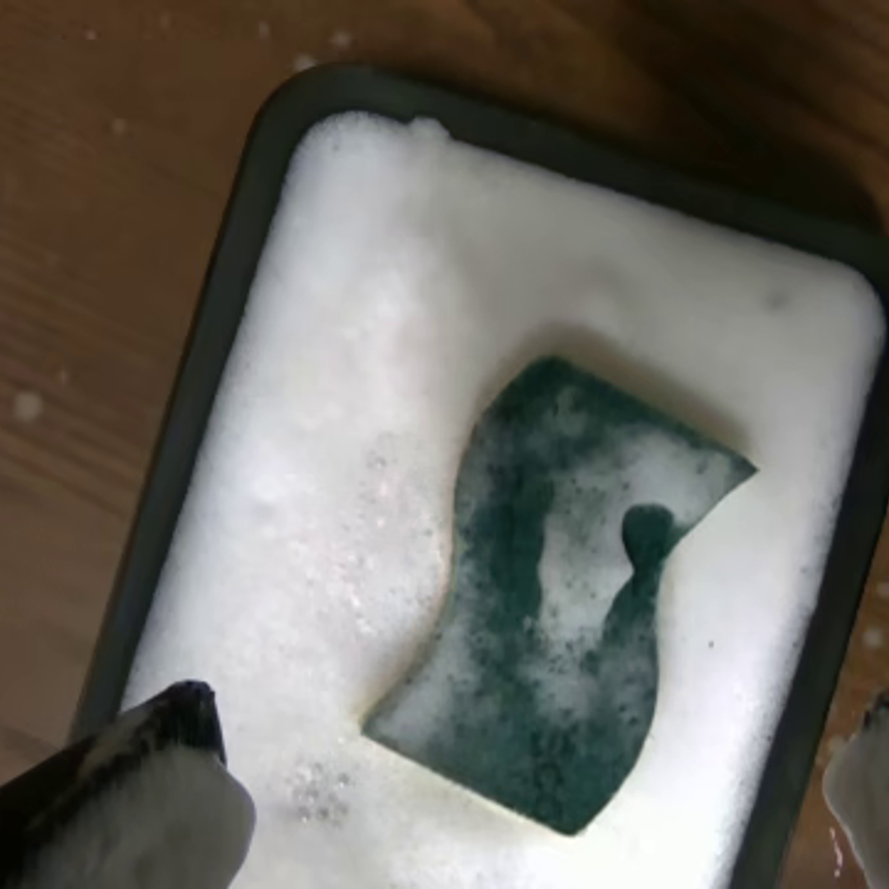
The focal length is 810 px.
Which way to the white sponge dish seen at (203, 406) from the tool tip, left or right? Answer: Left
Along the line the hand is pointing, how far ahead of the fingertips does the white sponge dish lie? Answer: 12.6 centimetres
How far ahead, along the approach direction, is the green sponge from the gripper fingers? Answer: 10.4 centimetres
